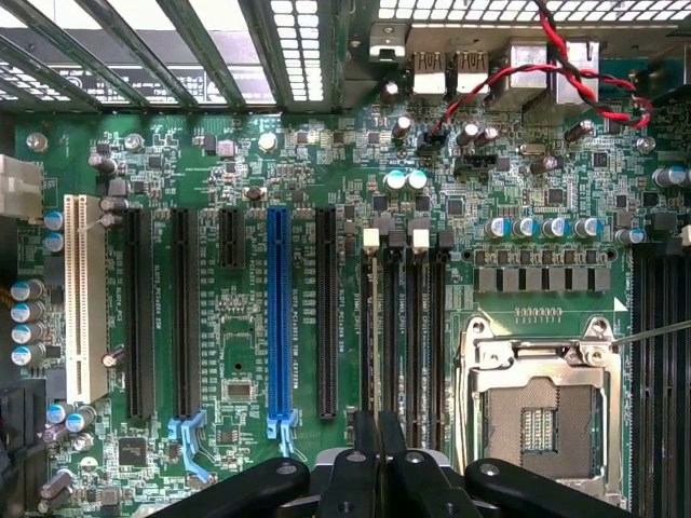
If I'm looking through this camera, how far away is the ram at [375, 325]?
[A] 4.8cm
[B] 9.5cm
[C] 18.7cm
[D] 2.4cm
C
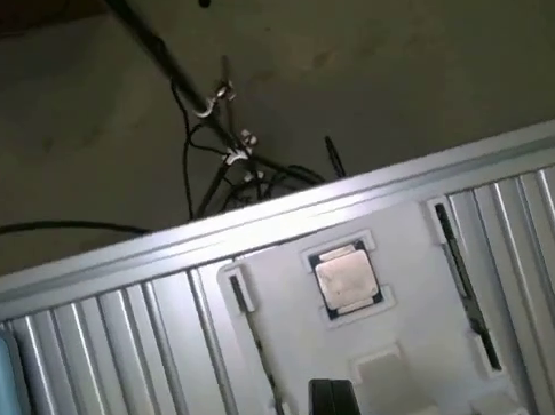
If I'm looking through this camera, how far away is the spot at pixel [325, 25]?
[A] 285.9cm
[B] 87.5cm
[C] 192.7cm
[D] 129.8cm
D
